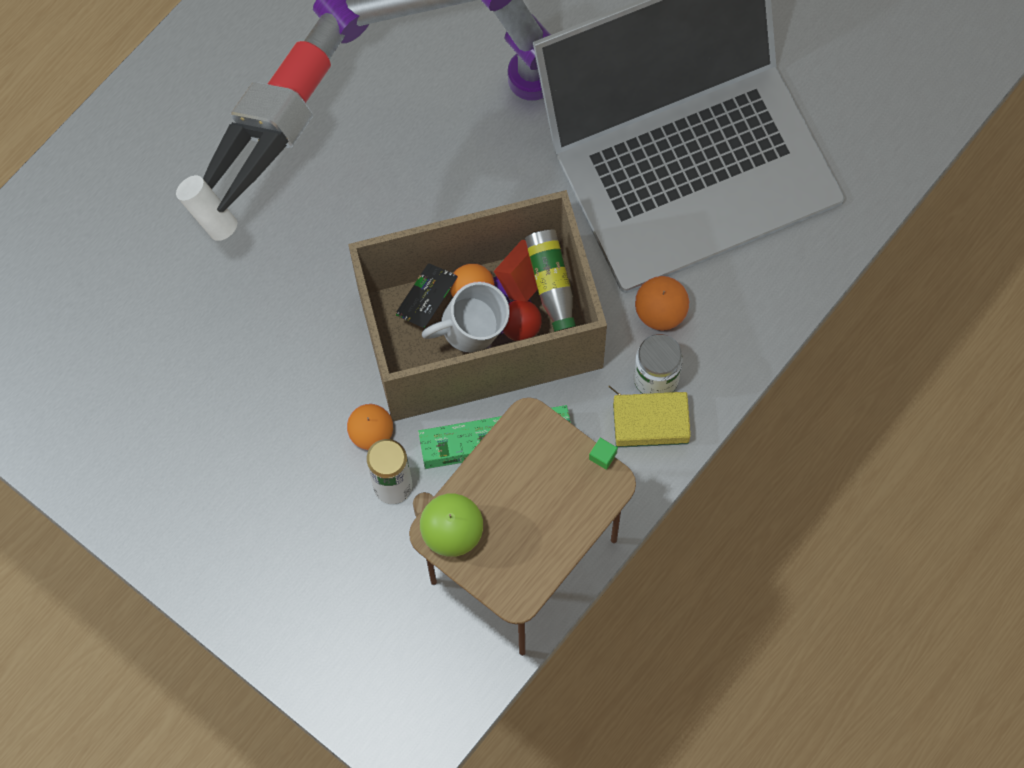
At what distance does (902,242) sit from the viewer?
3859 millimetres

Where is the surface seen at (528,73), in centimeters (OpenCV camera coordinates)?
(2.3, -44.0, 309.5)

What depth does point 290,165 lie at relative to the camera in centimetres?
311.8

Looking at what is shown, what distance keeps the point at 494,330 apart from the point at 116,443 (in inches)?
21.39

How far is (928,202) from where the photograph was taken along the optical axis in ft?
12.741

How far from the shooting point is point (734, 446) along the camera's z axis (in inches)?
147.29

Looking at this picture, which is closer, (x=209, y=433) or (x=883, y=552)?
(x=209, y=433)

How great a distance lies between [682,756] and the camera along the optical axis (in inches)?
140.61

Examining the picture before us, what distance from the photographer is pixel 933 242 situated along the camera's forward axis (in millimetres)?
3859

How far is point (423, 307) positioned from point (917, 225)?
1273mm

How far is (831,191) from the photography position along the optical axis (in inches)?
121.36

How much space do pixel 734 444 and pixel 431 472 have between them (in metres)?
0.917

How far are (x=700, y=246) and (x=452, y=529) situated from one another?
67.6 cm

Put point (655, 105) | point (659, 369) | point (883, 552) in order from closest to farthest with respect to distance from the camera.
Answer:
1. point (659, 369)
2. point (655, 105)
3. point (883, 552)

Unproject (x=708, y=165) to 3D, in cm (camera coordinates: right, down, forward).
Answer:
(27.8, -31.0, 309.6)

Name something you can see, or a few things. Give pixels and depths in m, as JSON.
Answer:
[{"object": "cylinder", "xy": [206, 208], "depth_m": 2.746}, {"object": "laptop", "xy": [679, 133], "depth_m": 3.114}]

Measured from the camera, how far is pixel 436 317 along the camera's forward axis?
9.965ft

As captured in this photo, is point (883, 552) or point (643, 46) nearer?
point (643, 46)
